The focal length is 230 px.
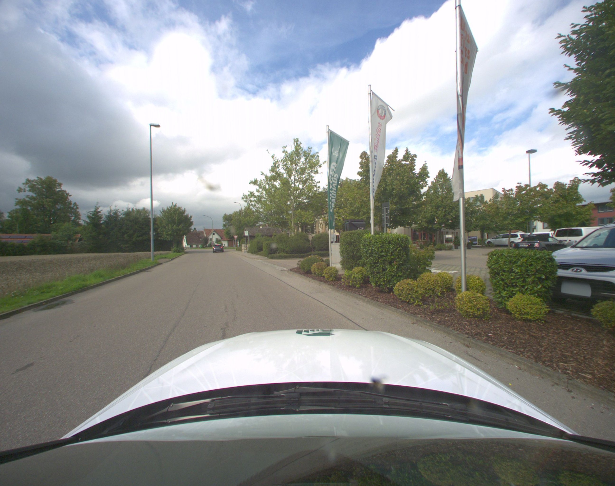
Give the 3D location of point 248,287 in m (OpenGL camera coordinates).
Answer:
(-2.31, -1.65, -8.38)

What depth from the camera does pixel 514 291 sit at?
160 inches

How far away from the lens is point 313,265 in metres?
9.42

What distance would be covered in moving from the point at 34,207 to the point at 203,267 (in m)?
85.4

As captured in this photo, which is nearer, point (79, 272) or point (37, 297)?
point (37, 297)

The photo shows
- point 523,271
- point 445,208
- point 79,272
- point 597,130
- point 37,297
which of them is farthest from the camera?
point 445,208

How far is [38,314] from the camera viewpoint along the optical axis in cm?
564

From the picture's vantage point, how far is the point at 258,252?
88.1 feet

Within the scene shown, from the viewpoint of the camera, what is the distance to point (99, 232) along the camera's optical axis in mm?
40331

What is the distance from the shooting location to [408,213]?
541 inches

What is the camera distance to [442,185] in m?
25.9

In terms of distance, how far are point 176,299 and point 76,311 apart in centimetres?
221

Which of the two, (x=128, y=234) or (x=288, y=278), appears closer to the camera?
(x=288, y=278)

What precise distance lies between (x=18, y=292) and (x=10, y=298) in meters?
0.63

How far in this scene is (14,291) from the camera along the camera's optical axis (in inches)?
278

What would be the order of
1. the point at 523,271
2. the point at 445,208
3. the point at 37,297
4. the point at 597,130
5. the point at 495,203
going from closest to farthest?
1. the point at 597,130
2. the point at 523,271
3. the point at 37,297
4. the point at 495,203
5. the point at 445,208

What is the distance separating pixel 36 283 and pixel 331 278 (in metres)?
10.1

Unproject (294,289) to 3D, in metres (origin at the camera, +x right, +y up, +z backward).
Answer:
(-0.59, -1.57, -7.62)

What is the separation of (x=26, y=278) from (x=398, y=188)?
15975 mm

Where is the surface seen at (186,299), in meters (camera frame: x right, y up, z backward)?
(-3.69, -1.68, -6.80)

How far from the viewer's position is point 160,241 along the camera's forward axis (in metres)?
45.7

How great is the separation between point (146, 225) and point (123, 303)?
46.9 m

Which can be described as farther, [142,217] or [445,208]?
[142,217]
